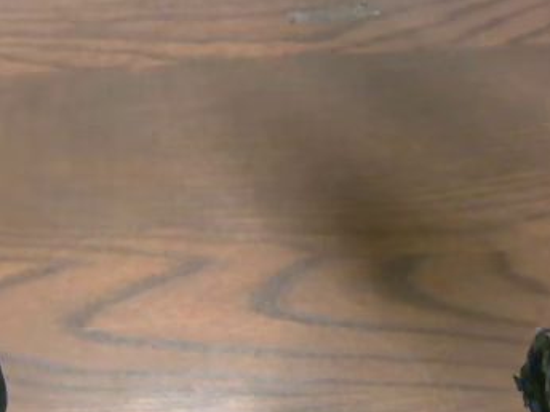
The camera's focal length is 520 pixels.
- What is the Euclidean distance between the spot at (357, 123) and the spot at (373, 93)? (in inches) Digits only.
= 1.3
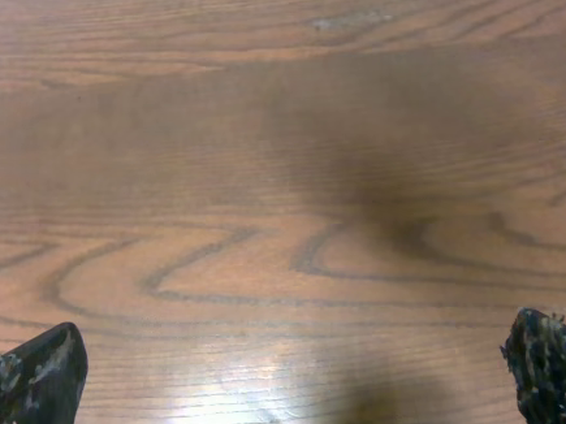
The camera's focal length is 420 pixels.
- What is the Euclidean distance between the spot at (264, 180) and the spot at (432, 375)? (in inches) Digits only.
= 8.7
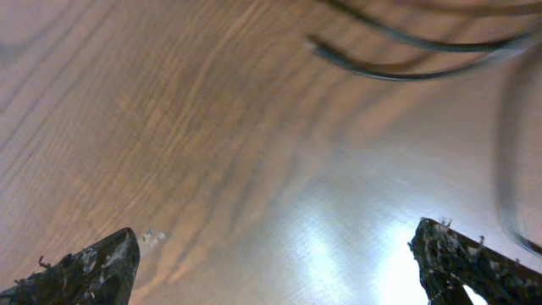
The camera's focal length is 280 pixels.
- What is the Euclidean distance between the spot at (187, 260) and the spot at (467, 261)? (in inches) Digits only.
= 9.8
